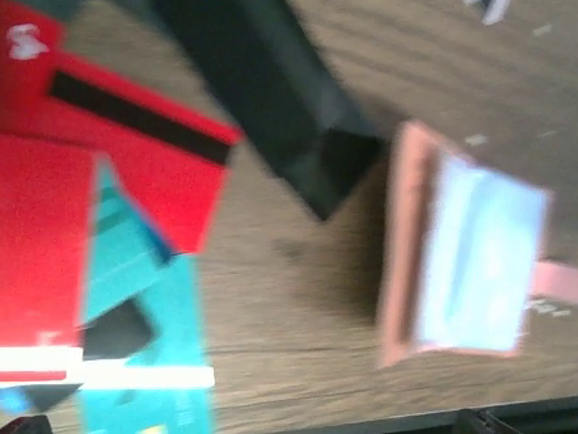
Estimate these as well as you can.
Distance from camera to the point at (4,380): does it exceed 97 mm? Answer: Yes.
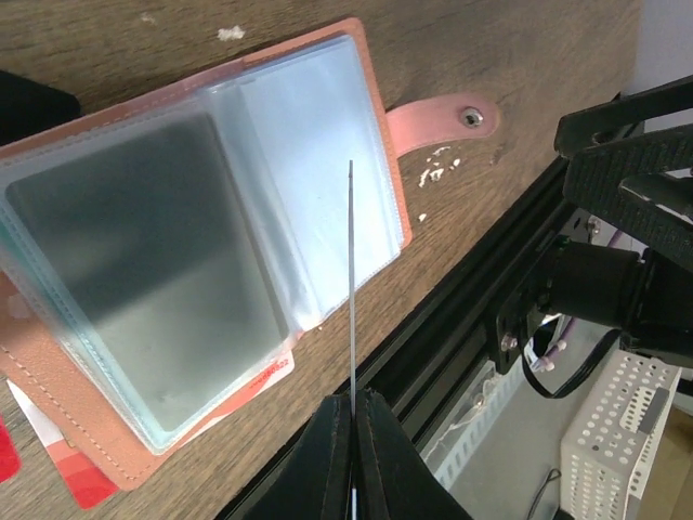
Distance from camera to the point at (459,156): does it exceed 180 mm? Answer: Yes.
